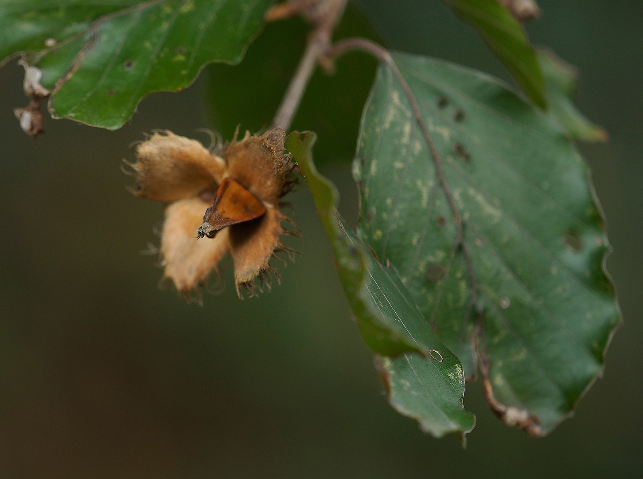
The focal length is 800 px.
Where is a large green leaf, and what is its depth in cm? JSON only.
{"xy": [500, 231], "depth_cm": 15.4}
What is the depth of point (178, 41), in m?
0.14
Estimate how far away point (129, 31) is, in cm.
14.5
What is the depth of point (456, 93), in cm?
16.2
